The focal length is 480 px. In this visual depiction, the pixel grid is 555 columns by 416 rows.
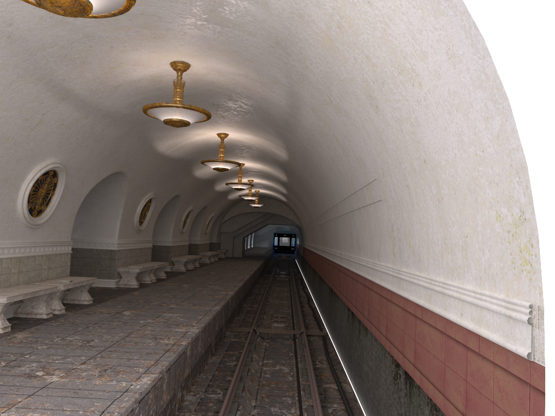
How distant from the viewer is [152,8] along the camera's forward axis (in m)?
5.46

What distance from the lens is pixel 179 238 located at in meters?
19.9

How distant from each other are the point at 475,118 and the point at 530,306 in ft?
3.33

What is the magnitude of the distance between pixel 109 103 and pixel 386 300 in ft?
18.3

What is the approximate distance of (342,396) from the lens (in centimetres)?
755

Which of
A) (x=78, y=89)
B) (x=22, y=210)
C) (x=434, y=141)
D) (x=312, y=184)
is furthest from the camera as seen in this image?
(x=312, y=184)

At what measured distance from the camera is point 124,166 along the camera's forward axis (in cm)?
1111

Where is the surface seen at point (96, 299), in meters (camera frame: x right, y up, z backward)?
(-3.83, -1.94, -10.15)

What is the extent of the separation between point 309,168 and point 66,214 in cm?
518

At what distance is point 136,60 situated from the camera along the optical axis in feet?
22.8

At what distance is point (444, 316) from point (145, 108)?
16.8ft

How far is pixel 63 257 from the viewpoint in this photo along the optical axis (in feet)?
31.4

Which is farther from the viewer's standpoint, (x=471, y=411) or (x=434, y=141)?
(x=434, y=141)

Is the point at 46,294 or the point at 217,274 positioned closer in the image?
the point at 46,294

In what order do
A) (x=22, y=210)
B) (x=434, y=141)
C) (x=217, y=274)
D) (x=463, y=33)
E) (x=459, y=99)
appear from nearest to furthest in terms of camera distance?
(x=463, y=33) < (x=459, y=99) < (x=434, y=141) < (x=22, y=210) < (x=217, y=274)

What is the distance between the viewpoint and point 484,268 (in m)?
2.79

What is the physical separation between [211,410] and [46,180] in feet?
15.6

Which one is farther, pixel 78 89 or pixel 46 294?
pixel 46 294

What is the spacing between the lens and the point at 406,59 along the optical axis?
3.16 metres

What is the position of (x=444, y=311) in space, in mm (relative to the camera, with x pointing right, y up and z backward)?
(1199, -741, -3448)

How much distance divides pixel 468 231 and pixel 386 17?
1.45 metres

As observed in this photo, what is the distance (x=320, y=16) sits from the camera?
397 centimetres

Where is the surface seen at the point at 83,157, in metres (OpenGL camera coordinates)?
(-3.67, 0.96, -9.11)
